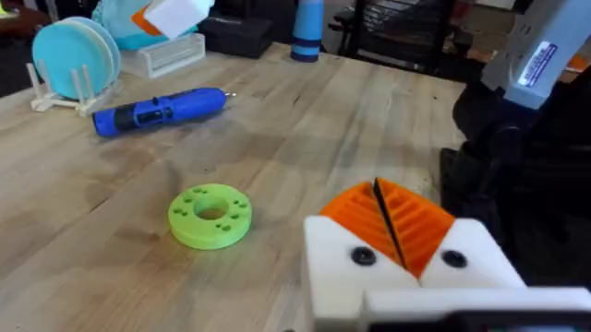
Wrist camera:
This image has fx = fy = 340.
Tell me how far into the scene the point at 254,100 sits, measured from the camera. Report lengths in cm. Just the number.
64.8

how much farther is the point at 228,65 compared to the point at 149,119
Report lengths in cm. Just the number.
28.0

What's the depth to the point at 335,68, in cm? Just the number.
85.0

Give the depth of the point at 476,133 relative to the camera. Report lengths in cm. Just the number.
41.0

